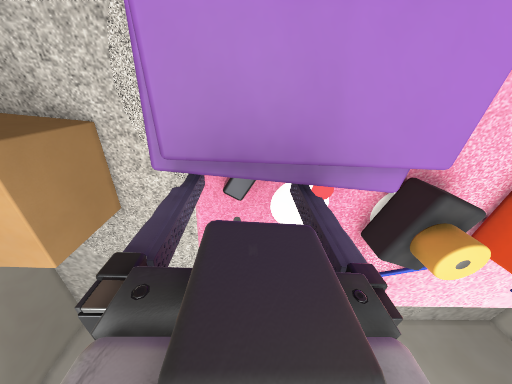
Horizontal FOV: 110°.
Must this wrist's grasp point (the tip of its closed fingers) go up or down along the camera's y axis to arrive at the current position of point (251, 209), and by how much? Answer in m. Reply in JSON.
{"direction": "down", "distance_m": 0.038}

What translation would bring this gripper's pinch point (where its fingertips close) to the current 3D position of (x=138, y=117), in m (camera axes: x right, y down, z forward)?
(-0.576, -0.359, 0.722)

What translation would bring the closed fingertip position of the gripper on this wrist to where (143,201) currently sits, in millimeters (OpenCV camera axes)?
(-698, 70, 956)

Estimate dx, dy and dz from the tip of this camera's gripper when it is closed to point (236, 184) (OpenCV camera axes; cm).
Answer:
(-1.8, 0.1, 5.5)

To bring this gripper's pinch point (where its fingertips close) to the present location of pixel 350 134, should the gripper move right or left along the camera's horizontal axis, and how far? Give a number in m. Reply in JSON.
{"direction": "right", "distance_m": 0.059}

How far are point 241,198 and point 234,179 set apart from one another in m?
0.03

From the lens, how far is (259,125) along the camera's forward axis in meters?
0.10

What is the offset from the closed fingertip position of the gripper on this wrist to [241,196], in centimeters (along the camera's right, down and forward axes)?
(-1.2, 1.6, 6.3)

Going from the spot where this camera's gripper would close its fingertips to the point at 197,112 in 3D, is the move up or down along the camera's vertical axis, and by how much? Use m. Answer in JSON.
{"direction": "up", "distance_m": 0.030}

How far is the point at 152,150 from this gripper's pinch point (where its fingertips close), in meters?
0.08

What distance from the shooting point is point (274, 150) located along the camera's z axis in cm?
10.2

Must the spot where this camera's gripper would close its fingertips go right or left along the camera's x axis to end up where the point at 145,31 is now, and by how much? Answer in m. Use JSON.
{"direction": "left", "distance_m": 0.040}

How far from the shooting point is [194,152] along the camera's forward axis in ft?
0.33

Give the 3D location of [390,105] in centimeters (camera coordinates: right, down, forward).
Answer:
(7.0, -4.5, 9.3)

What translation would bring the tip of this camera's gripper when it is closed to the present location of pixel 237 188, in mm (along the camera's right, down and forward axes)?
(-17, 6, 57)

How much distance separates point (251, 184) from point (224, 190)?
3.5cm

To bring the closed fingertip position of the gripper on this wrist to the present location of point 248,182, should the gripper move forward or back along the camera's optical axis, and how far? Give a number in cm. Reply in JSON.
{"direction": "forward", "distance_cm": 5.4}

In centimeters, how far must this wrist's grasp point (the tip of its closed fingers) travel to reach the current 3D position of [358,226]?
23.7

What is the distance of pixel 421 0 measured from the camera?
7.4cm
